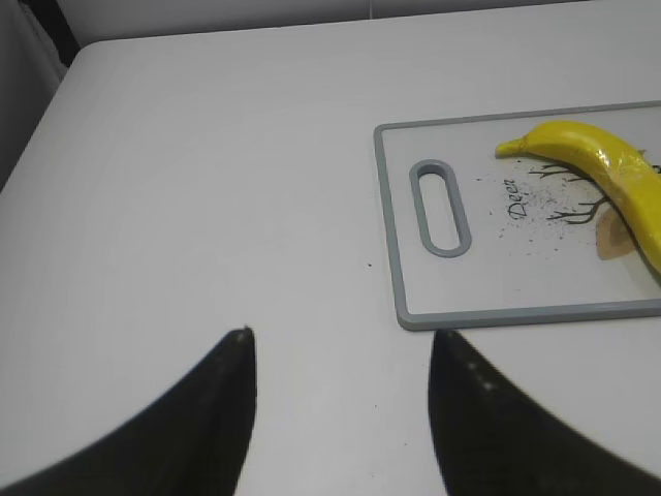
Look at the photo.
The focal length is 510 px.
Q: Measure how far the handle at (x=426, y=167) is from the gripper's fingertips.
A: ~37.0 centimeters.
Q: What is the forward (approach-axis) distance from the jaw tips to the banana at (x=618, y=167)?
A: ~30.6 centimeters.
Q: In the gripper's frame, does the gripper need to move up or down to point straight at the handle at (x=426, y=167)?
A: Down.
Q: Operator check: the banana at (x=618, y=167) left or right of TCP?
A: Right.
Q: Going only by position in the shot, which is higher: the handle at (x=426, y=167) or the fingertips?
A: The handle at (x=426, y=167).
